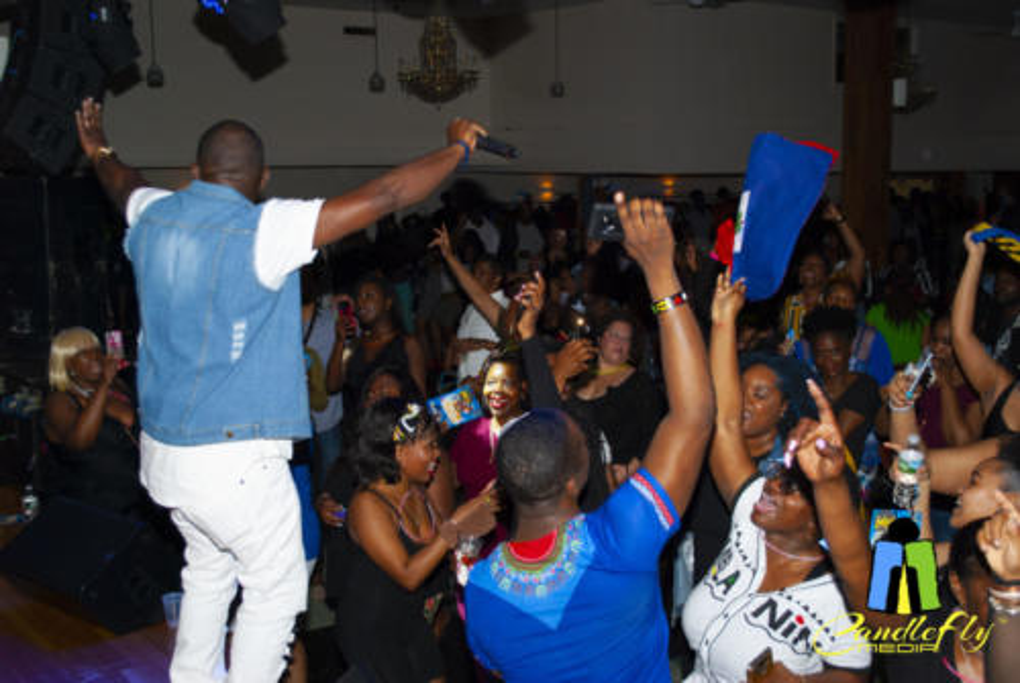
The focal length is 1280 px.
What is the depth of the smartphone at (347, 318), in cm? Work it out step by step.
Opposite edges: (342, 300), (354, 335)
True span across the line of sight ≈ 17.4 cm
Apparent span = √((354 − 342)² + (335 − 300)²) = 37 px
Distance = focal length × true span / apparent span = 1280 × 17.4 / 37 = 601.9 cm
